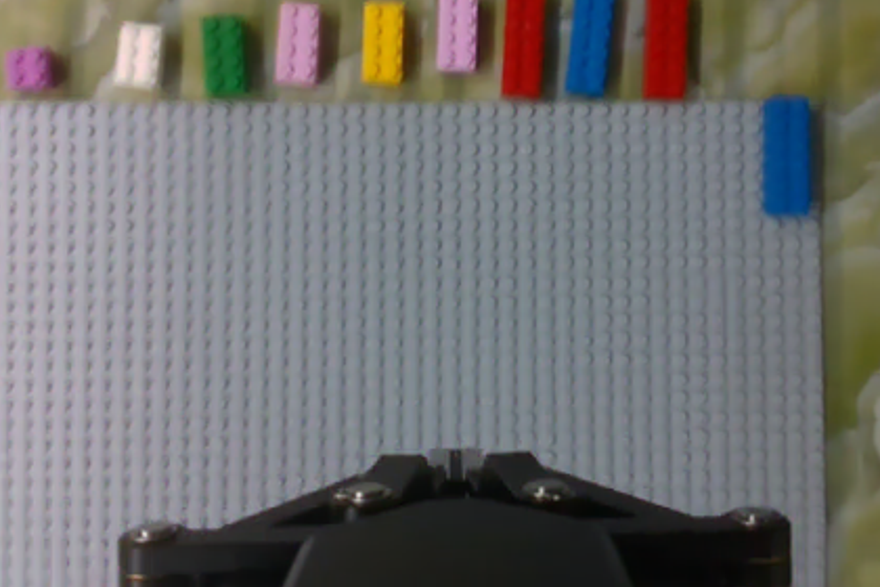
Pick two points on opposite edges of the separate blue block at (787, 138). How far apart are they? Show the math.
True size ≈ 4.7 cm
Edge pixels: (787, 97), (787, 214)
Size in the image = 214 - 97 = 117 px
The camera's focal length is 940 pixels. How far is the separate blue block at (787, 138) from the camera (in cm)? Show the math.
Distance = focal length × true size / size in the image = 940 × 4.7 / 117 = 37.8 cm
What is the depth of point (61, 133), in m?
0.38
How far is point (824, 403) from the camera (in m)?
0.38
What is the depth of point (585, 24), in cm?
37.7
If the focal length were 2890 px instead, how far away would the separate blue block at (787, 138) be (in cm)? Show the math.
Distance = focal length × true size / size in the image = 2890 × 4.7 / 117 = 116.1 cm
